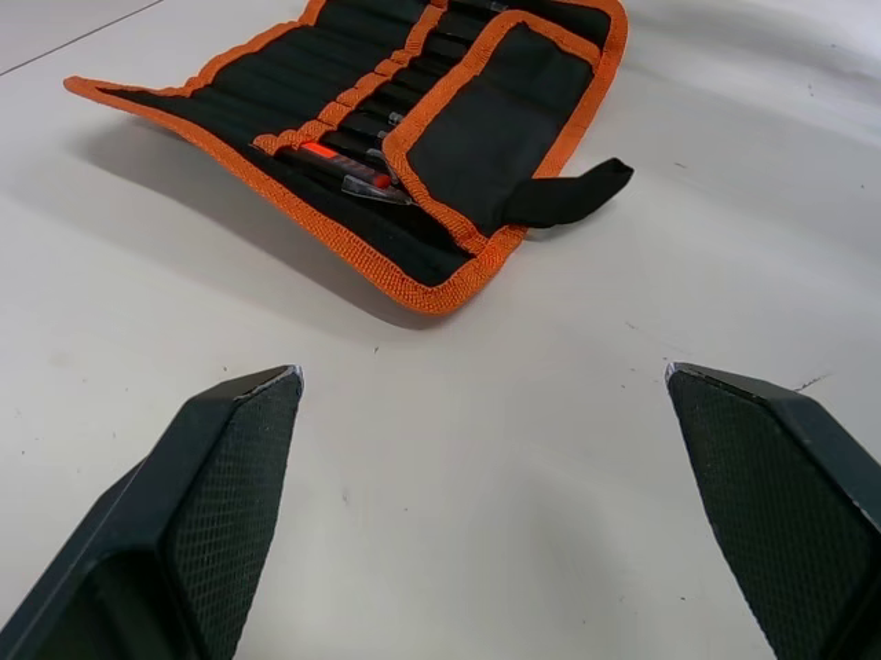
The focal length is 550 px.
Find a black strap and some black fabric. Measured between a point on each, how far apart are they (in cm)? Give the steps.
Black strap: pixel (543, 202), depth ≈ 19.9 cm
Black fabric: pixel (487, 140), depth ≈ 22.0 cm
Gap across the image ≈ 3.5 cm
Depth gap = 22.0 − 19.9 = 2.1 cm
Distance = √(gap across the image² + depth gap²) = √(3.5² + 2.1²) = 4.1 cm
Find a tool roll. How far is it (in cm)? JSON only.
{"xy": [410, 127], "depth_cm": 21.4}
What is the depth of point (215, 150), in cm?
18.0
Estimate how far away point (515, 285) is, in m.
0.199
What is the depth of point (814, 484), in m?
0.063
